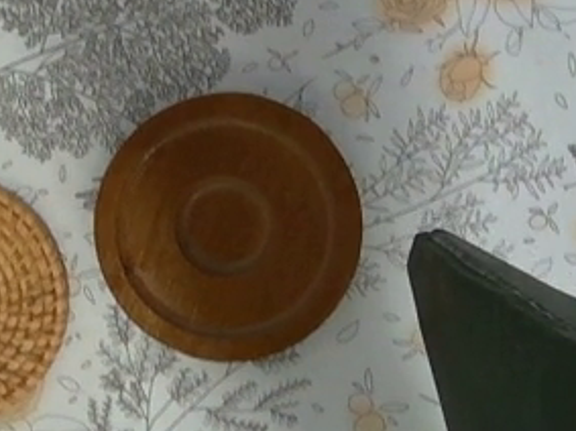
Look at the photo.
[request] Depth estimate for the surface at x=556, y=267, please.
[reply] about 13.1 inches
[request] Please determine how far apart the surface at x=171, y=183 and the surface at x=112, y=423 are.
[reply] about 4.2 inches
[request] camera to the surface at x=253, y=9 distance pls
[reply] about 13.0 inches
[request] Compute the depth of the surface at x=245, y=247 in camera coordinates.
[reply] about 12.9 inches
